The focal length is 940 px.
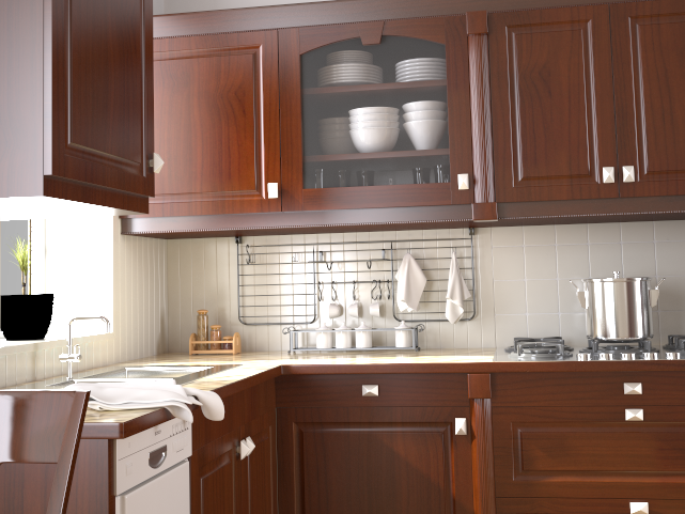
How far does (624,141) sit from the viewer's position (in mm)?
2989

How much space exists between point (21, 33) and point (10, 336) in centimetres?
122

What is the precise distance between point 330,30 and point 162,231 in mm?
903

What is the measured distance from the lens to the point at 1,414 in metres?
1.23

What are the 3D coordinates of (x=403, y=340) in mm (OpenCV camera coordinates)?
(220, 299, 3439)

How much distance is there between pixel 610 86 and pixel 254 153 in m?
1.20

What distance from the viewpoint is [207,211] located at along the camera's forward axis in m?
3.24

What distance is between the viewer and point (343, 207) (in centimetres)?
315

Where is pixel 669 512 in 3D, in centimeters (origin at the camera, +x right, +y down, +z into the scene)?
(96, 75, 283)

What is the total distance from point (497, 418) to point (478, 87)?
3.46ft

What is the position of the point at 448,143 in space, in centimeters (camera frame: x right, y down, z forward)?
(35, -37, 310)

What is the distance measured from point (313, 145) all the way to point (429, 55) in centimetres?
49

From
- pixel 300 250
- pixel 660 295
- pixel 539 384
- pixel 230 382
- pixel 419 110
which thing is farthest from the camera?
pixel 300 250

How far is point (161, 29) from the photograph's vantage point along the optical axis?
10.8 ft

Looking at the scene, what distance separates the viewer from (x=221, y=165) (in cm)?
324

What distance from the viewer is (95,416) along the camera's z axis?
1922 millimetres

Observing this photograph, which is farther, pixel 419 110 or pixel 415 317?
pixel 415 317

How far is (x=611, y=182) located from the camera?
9.78 feet

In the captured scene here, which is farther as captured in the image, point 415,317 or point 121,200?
point 415,317

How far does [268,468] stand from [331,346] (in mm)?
670

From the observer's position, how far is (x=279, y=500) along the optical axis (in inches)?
120

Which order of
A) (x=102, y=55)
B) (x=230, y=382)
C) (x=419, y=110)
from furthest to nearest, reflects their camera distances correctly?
(x=419, y=110) > (x=230, y=382) > (x=102, y=55)
